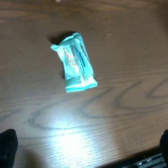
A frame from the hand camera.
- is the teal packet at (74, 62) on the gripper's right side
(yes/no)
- no
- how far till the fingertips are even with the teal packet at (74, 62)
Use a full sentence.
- The remaining forward travel before the fingers are even with the teal packet at (74, 62) is 22.2 centimeters.
